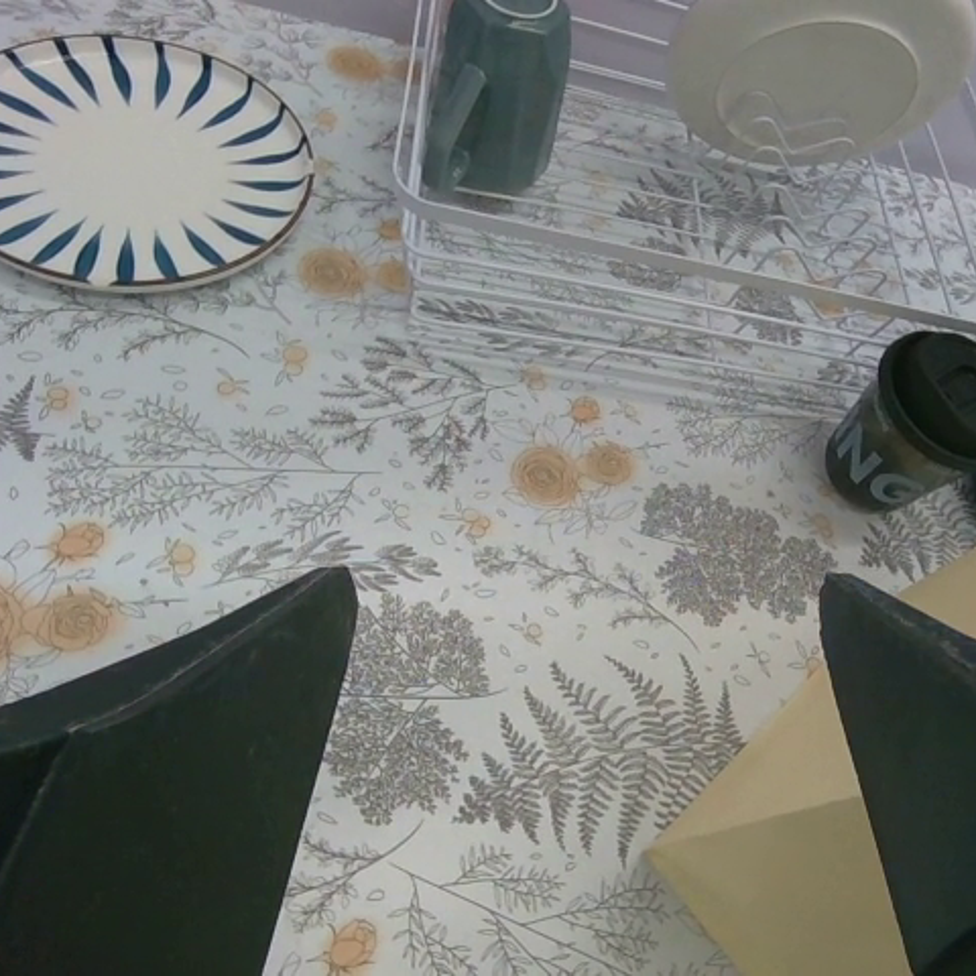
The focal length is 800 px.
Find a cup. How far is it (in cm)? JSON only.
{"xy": [507, 51], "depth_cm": 44.5}
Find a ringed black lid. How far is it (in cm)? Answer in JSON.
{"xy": [954, 391], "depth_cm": 43.9}
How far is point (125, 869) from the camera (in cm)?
7.8
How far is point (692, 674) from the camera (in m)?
0.429
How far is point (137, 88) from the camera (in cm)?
49.6
